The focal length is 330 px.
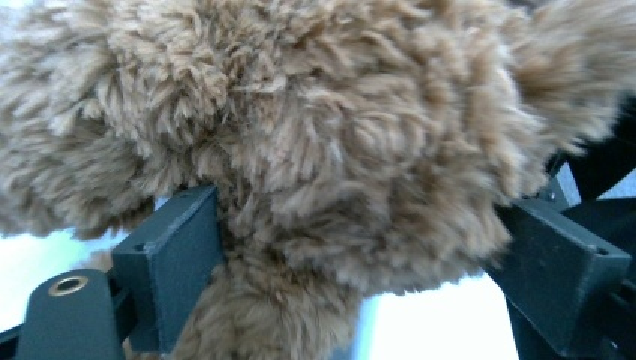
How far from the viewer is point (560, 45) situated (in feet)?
0.242

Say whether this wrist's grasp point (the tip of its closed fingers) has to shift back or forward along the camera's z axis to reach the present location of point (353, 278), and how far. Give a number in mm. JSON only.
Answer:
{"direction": "back", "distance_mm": 27}

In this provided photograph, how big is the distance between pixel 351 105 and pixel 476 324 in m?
0.168

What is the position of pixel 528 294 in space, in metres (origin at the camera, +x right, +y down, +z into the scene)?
(0.052, 0.028, 0.080)

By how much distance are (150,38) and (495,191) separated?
0.089 m

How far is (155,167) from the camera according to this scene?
0.085 m

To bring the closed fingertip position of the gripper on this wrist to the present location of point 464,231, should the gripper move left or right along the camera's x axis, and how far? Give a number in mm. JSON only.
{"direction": "right", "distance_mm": 26}

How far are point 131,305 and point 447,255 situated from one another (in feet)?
0.237

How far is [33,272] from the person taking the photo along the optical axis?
0.162m

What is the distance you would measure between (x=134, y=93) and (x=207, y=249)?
4.2 centimetres

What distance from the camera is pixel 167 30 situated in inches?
2.97

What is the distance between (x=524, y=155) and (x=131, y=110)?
0.095 meters

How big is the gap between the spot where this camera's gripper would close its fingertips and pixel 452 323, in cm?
11.8

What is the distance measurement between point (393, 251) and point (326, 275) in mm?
20

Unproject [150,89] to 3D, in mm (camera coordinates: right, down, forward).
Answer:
(-40, -22, 77)

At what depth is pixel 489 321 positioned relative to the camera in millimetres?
185

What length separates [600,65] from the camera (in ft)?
0.238

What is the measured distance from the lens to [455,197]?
0.078 metres

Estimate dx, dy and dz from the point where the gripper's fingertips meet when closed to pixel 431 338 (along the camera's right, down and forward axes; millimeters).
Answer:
(51, 77, 60)

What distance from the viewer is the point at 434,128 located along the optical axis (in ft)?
0.241

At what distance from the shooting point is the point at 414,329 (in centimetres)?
17.5

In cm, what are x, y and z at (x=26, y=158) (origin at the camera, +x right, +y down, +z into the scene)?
(-7.6, -0.6, 8.4)
